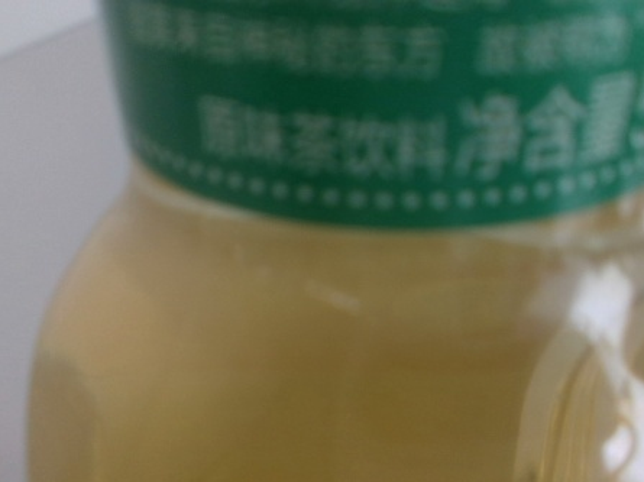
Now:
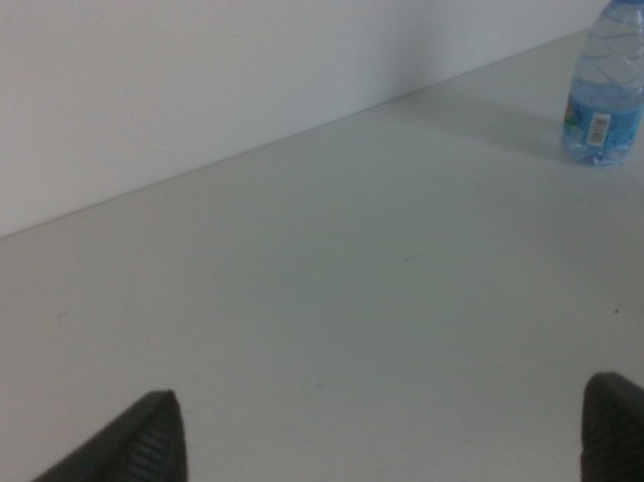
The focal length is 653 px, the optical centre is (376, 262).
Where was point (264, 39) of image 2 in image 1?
out of view
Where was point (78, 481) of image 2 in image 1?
on the gripper
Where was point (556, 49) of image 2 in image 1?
out of view
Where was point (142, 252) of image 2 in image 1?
out of view
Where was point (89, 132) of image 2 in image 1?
out of view
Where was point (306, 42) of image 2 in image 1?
out of view
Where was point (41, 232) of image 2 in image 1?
out of view
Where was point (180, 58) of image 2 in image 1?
out of view
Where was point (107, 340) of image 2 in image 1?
out of view
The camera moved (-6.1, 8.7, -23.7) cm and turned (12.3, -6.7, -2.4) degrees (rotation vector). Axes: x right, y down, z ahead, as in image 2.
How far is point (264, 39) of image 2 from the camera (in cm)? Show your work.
In image 1: out of view, so can't triangulate
Estimated depth ≈ 57.4 cm
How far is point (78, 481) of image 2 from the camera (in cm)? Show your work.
In image 1: it moves with the camera, so can't triangulate
Estimated depth ≈ 8.4 cm
